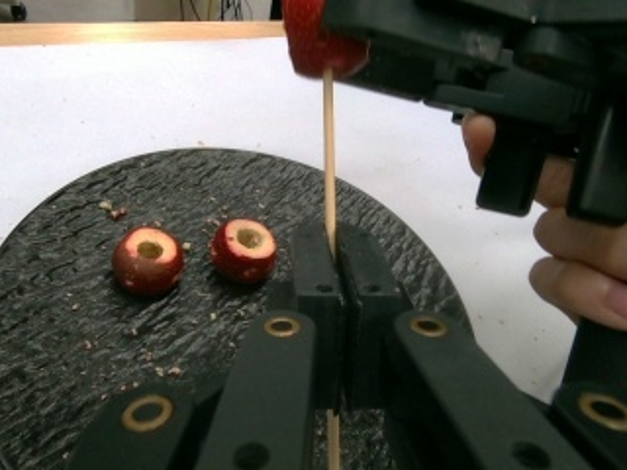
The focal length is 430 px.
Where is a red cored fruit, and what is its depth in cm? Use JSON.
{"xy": [149, 263], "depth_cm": 17.8}
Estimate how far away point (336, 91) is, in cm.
41.2
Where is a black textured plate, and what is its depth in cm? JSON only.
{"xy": [71, 339], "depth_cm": 15.9}
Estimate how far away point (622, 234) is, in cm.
11.6
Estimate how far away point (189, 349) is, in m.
0.174
